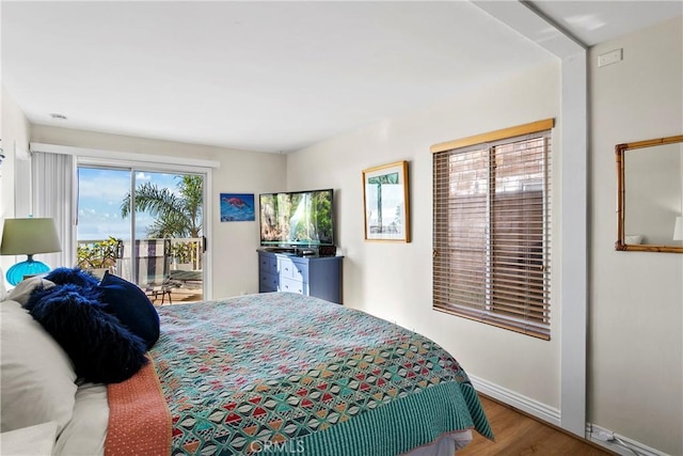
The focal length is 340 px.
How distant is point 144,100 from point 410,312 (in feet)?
10.1

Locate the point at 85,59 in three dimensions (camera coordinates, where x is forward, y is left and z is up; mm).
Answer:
(2229, 1661, 1096)

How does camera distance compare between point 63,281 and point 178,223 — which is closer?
point 63,281

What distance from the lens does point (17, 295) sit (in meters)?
1.41

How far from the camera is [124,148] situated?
4.15 metres

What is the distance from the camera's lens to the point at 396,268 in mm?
3525

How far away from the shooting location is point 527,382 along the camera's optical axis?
245 centimetres

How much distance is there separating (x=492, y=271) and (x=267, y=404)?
82.1 inches

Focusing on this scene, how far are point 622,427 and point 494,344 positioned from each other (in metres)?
0.84

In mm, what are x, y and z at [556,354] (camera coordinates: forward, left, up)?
(2287, -1434, -840)

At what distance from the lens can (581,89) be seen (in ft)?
6.97

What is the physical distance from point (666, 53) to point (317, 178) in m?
3.56

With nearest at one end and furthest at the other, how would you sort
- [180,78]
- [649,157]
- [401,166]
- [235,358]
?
[235,358], [649,157], [180,78], [401,166]

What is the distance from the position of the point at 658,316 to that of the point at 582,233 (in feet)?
1.87

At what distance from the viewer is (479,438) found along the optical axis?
2.18 metres

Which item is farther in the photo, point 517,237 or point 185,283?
point 185,283

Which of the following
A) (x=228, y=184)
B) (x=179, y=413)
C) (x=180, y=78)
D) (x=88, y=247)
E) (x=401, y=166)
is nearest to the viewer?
(x=179, y=413)

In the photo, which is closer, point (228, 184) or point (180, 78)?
point (180, 78)

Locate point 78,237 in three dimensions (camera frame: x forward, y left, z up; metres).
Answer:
(3.97, 3.05, -0.11)

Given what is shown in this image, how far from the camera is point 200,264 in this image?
15.6 ft

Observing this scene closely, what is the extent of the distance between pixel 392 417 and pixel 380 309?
7.70 feet

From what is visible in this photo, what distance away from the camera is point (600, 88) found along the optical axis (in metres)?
2.08

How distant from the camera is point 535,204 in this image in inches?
95.2
